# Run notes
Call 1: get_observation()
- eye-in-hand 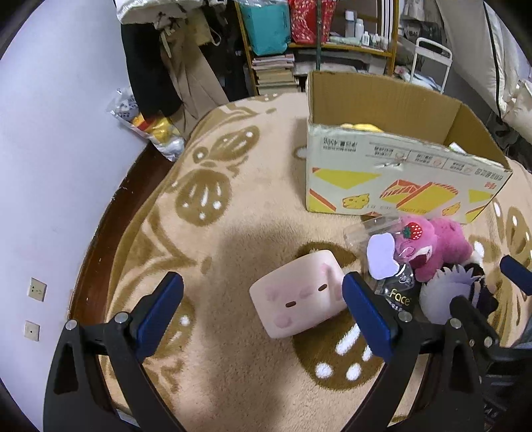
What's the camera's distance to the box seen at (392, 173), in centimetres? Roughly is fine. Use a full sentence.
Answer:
The box seen at (392, 173) sits 14 cm from the camera.
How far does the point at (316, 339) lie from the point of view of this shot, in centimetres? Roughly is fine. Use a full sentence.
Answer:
From the lens, the point at (316, 339) is about 16 cm away.
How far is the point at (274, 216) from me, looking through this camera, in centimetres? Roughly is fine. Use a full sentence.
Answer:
Measured from the camera, the point at (274, 216) is 23 cm away.
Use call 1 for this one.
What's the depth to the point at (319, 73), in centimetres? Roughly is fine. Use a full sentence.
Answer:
Looking through the camera, the point at (319, 73) is about 20 cm away.
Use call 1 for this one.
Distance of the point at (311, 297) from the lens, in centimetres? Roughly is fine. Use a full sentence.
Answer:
The range from the camera to the point at (311, 297) is 13 cm.
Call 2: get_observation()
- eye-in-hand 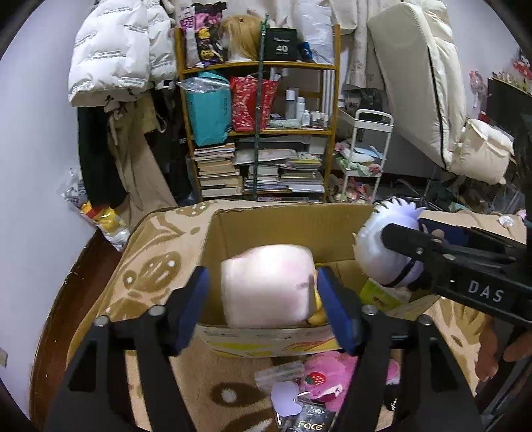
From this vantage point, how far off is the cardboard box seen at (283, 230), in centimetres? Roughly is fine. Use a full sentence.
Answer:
The cardboard box seen at (283, 230) sits 26 cm from the camera.
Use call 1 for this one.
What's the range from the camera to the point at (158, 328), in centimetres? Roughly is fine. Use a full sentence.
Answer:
Along the camera's viewing axis, the point at (158, 328) is 7 cm out.
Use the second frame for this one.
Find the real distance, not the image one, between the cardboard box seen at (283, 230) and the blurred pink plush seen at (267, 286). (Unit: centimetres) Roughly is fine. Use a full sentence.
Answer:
In the real scene, the cardboard box seen at (283, 230) and the blurred pink plush seen at (267, 286) are separated by 13 cm, point to point.
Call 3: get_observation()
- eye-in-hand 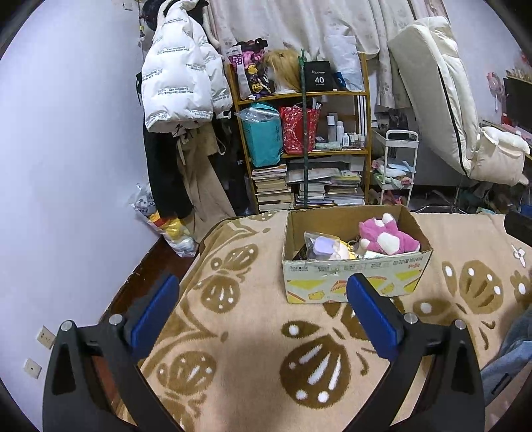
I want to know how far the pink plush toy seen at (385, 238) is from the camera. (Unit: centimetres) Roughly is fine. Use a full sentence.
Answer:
The distance between the lens and the pink plush toy seen at (385, 238) is 30 cm.
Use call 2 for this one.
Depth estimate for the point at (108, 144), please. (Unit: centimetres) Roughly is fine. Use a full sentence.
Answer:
Measured from the camera, the point at (108, 144) is 61 cm away.
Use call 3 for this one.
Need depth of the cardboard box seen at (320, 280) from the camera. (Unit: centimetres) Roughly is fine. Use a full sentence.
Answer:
The range from the camera to the cardboard box seen at (320, 280) is 29 cm.
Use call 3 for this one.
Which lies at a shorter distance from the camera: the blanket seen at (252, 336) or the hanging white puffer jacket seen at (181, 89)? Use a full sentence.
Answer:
Between the blanket seen at (252, 336) and the hanging white puffer jacket seen at (181, 89), the one more in the foreground is the blanket.
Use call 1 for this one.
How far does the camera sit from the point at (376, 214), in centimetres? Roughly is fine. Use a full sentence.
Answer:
The depth of the point at (376, 214) is 20 cm.
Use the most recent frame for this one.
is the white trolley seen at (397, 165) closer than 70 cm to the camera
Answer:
No.
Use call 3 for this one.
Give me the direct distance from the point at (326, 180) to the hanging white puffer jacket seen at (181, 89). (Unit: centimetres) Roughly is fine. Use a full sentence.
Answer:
In the real scene, the point at (326, 180) and the hanging white puffer jacket seen at (181, 89) are separated by 87 cm, point to point.
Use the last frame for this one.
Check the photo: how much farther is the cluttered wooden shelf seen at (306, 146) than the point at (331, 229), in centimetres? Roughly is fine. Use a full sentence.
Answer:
The depth of the cluttered wooden shelf seen at (306, 146) exceeds that of the point at (331, 229) by 53 cm.
